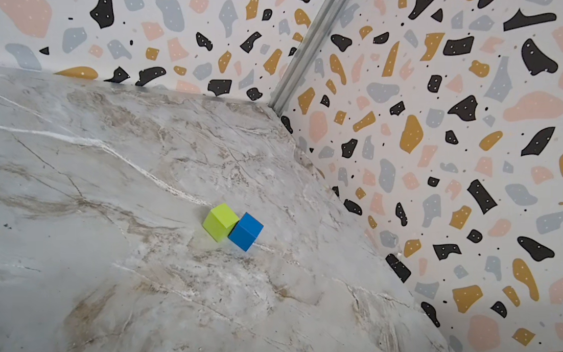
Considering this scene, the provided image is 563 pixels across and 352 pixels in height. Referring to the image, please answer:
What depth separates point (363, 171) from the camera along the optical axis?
0.728m

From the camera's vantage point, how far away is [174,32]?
0.591 m

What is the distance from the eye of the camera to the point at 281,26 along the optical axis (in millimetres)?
716

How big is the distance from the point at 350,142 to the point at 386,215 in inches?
6.30

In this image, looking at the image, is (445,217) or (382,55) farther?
(382,55)

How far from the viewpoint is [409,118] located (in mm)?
672

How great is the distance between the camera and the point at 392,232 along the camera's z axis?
27.09 inches

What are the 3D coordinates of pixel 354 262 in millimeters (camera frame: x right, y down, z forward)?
(122, 139, 566)

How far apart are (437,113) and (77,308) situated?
61.5 cm

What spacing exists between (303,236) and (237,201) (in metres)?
0.118

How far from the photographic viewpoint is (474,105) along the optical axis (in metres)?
0.607

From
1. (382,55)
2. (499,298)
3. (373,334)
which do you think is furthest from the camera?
(382,55)

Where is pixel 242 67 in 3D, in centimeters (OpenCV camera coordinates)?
(-8.0, -19.4, 72.4)

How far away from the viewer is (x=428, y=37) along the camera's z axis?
651 mm

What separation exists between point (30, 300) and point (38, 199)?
0.355 feet

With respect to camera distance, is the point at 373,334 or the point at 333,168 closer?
the point at 373,334

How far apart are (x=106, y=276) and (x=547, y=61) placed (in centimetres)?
65.1

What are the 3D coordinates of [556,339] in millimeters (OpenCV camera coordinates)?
(432, 241, 526)

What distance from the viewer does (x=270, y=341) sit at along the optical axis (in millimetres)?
369

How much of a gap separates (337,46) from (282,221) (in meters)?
0.399

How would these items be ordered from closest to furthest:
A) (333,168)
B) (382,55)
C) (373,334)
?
(373,334) → (382,55) → (333,168)

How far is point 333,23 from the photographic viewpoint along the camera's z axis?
0.760 meters
